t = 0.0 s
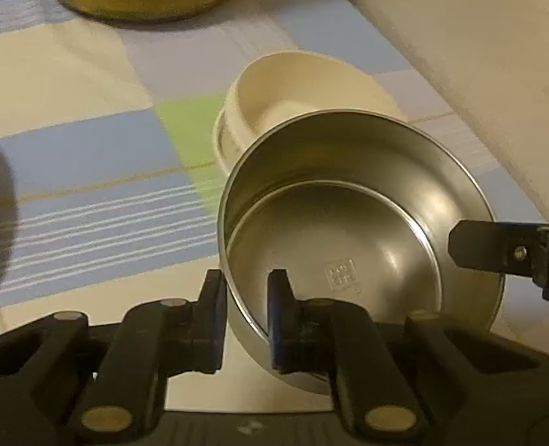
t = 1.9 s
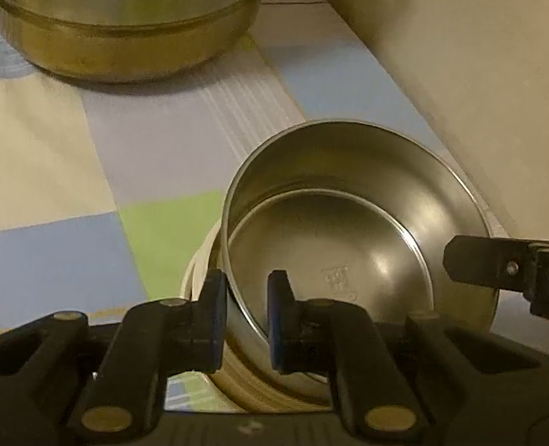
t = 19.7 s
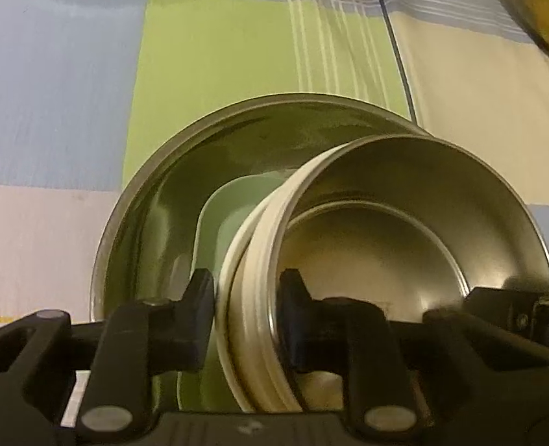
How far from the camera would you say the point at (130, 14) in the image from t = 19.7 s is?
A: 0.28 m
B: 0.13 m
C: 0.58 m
A
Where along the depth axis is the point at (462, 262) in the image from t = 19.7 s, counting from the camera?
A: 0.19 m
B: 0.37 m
A
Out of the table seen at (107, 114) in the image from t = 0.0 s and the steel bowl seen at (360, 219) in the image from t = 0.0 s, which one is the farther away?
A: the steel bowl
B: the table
B
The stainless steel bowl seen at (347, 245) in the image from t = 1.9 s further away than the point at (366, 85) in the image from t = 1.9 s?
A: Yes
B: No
B
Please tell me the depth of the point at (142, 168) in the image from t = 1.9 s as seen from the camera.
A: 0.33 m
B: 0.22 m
A
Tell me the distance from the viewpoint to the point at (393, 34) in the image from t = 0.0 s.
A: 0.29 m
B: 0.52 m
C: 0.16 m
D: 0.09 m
B
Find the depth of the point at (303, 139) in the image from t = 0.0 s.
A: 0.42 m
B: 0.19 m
B
